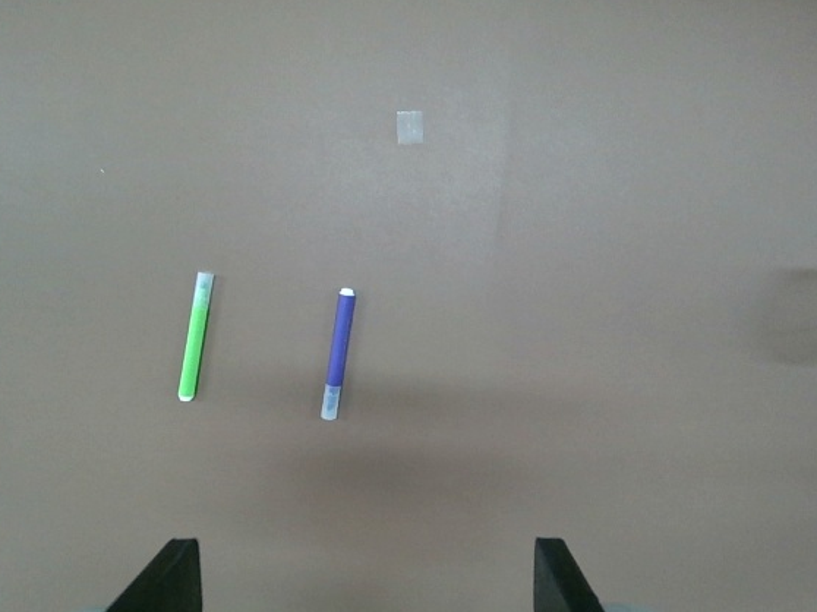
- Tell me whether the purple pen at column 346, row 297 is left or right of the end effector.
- Left
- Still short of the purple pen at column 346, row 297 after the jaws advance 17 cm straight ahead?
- Yes
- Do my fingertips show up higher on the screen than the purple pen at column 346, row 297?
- No
